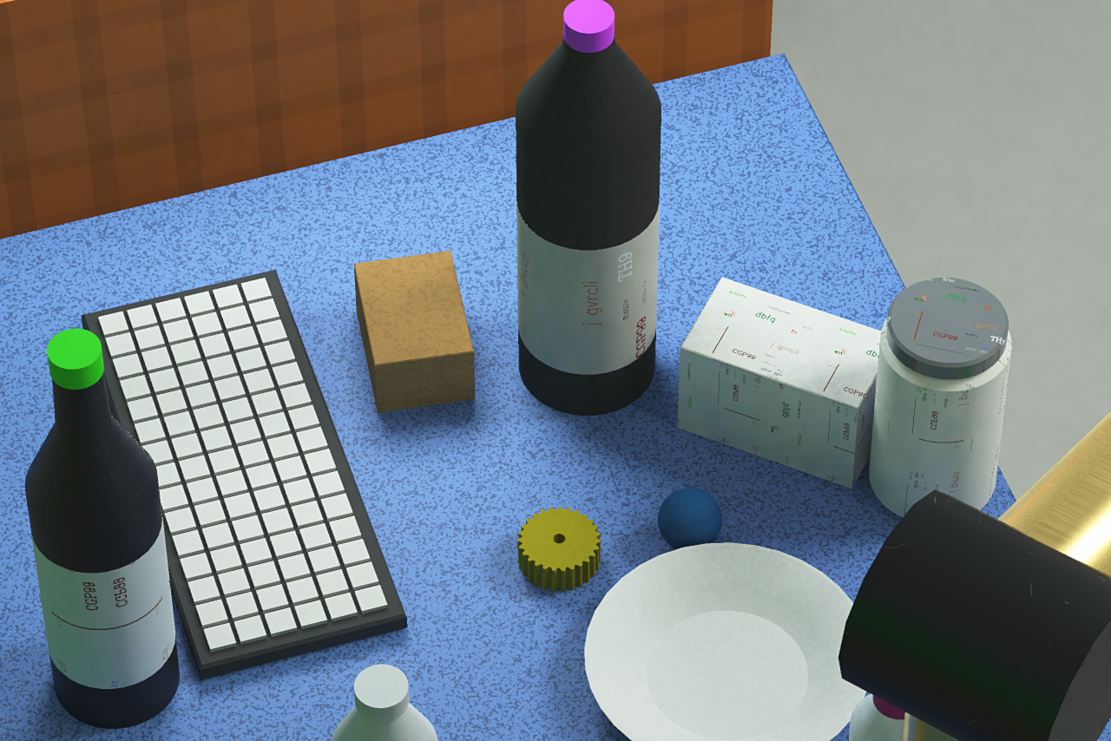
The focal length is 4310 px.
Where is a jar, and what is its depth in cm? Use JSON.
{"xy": [940, 394], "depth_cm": 258.1}
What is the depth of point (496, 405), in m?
2.746
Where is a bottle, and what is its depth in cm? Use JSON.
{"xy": [100, 551], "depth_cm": 245.2}
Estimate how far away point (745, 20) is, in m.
2.995
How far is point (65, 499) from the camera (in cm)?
243.2
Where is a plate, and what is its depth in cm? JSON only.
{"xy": [722, 648], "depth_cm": 261.3}
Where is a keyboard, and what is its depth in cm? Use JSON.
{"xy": [246, 475], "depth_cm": 269.0}
